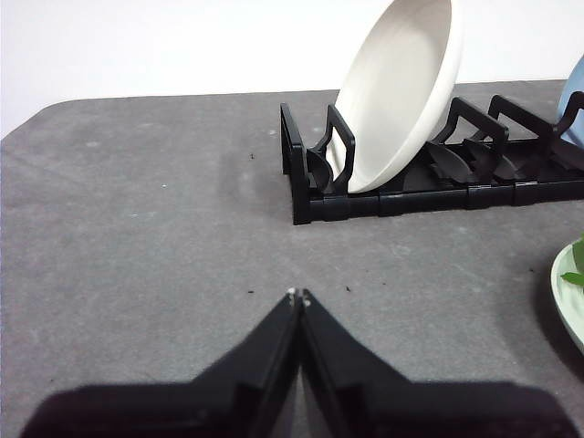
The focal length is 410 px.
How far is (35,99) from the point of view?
725 mm

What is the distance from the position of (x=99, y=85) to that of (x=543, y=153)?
69.2 cm

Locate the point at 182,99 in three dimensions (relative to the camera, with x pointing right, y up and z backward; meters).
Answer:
(-0.201, 0.209, -0.721)

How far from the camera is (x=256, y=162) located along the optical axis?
0.500m

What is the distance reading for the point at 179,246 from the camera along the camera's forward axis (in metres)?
0.357

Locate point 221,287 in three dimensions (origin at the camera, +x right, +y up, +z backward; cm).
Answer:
(-5.8, -5.1, -31.1)

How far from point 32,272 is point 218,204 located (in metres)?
0.166

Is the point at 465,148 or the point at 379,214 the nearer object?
the point at 379,214

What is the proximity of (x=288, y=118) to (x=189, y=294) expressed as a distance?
202 millimetres

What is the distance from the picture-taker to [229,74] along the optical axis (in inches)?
29.02

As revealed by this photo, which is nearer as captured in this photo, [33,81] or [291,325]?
[291,325]

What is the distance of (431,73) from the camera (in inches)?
14.32

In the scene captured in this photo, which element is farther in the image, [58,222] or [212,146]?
[212,146]

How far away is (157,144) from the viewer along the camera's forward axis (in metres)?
0.552

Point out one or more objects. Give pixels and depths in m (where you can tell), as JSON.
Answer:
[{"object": "cream-white plate", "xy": [401, 91], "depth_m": 0.404}, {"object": "rack", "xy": [315, 182]}]

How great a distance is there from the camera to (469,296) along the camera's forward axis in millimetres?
302

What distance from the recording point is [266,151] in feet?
1.727

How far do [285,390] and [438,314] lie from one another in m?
0.213
